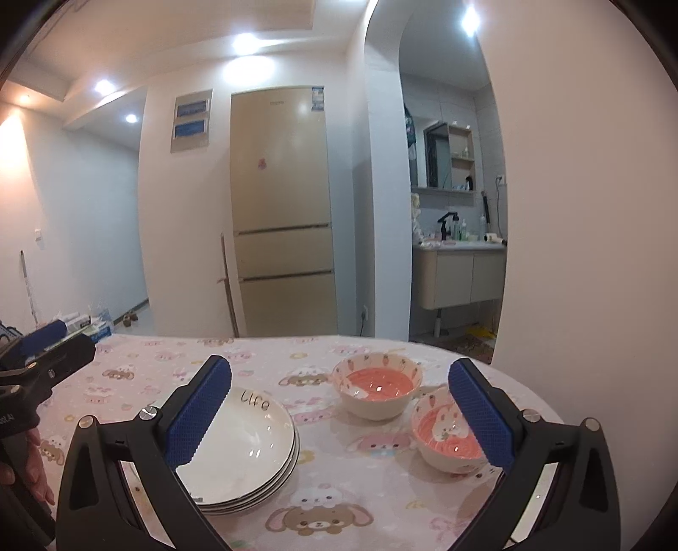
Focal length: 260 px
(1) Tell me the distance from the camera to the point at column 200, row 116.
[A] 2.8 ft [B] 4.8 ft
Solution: B
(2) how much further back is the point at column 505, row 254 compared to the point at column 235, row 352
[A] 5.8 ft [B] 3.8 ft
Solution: B
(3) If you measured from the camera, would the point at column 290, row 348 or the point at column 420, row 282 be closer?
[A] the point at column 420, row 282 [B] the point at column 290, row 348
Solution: B
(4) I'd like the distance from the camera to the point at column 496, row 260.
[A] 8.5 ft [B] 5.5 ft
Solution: B
